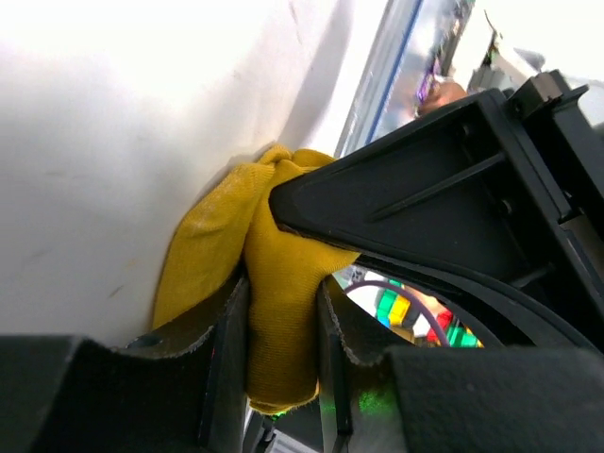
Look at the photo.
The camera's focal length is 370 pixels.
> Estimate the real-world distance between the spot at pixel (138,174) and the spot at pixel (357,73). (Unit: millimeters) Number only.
166
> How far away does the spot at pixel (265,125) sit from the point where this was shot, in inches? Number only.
4.9
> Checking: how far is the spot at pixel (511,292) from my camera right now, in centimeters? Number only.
11.0
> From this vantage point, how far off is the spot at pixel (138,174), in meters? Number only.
0.076
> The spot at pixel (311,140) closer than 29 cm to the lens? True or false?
true
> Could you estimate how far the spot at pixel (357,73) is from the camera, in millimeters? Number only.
207
